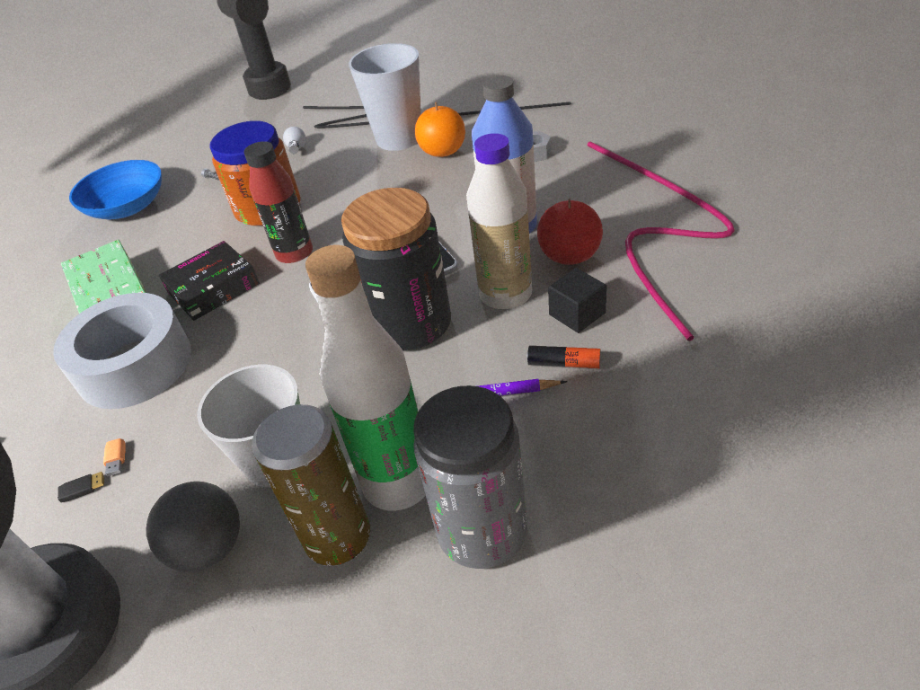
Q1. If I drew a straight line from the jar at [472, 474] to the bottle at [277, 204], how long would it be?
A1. about 44.3 cm

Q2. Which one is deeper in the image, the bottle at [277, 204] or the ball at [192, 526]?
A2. the bottle

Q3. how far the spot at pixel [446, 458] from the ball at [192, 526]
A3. about 20.7 cm

